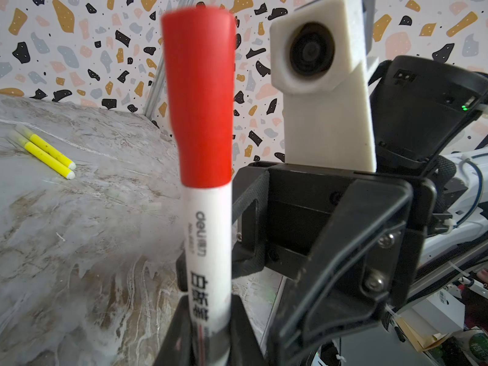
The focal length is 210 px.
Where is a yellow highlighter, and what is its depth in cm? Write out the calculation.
Location: (25, 131)
Opposite edges: (17, 125), (74, 168)
Size in pixels = sqrt((74 - 17)**2 + (168 - 125)**2) = 71 px
True size ~ 13.7 cm
Distance from the camera = focal length * true size / size in pixels = 210 * 13.7 / 71 = 40.5 cm
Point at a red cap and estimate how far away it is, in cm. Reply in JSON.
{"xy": [197, 29], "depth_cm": 4.2}
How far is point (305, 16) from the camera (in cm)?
9.0
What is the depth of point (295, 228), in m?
0.13
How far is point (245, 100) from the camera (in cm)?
68.3
